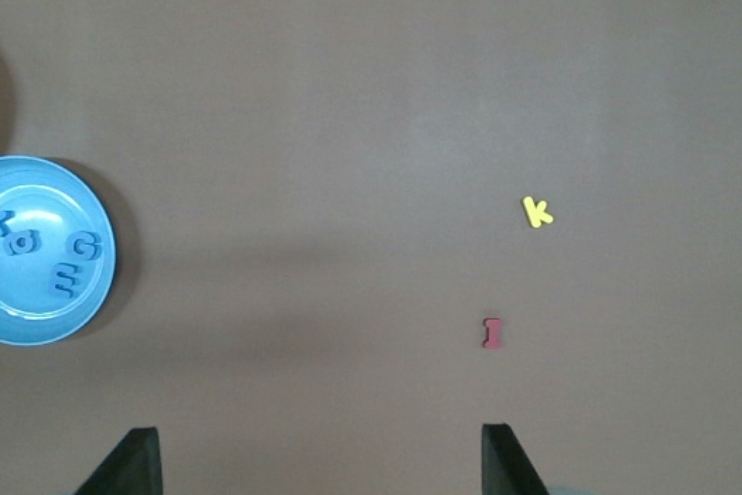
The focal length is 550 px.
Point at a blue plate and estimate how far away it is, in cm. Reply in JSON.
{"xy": [20, 235], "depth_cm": 57.9}
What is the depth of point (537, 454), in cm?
58.6
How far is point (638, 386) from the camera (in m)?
0.578
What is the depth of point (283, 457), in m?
0.595
